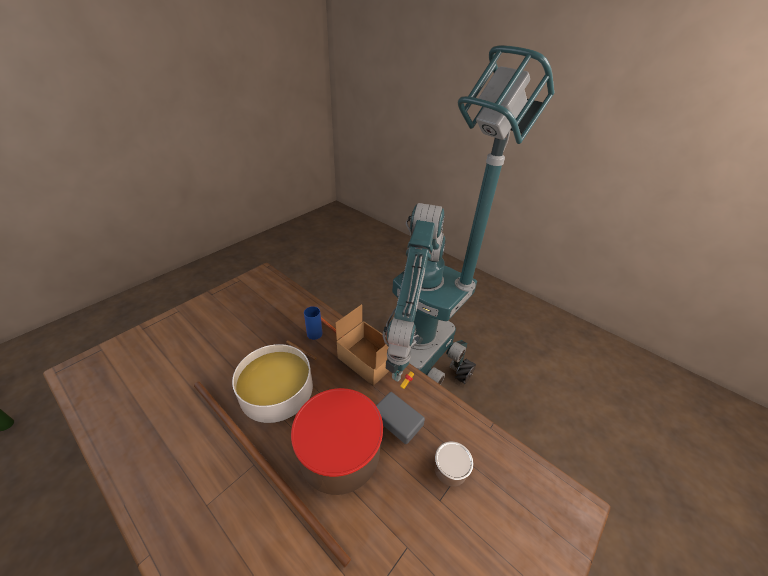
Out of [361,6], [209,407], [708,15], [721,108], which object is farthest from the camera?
[361,6]

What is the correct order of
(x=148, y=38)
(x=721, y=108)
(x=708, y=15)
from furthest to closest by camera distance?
(x=148, y=38) > (x=721, y=108) > (x=708, y=15)

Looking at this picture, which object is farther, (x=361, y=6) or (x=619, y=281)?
(x=361, y=6)

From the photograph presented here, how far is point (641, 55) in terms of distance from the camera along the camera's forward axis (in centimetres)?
174.6

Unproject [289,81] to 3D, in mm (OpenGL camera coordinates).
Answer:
(-770, 1682, -2880)

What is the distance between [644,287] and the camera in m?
2.230

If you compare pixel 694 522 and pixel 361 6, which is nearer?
pixel 694 522

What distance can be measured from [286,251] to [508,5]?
231.3 cm

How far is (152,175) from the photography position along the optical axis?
2.442m

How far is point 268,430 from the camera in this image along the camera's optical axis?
1079mm

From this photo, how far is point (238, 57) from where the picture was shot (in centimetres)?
251.3

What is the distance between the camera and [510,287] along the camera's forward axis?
286.1 cm

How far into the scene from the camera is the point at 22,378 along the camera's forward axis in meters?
2.046

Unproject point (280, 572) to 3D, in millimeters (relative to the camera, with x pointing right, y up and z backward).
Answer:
(-240, -660, -820)

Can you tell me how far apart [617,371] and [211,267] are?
10.042 ft

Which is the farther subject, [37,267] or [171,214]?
[171,214]

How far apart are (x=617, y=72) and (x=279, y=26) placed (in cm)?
229.4

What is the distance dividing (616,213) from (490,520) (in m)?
1.973

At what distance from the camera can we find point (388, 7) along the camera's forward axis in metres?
2.490

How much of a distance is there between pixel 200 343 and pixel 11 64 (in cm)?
180.6

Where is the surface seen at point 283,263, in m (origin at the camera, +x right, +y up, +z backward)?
(-0.849, 0.207, -2.986)

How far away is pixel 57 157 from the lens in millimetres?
2035

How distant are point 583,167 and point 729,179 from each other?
0.666 metres
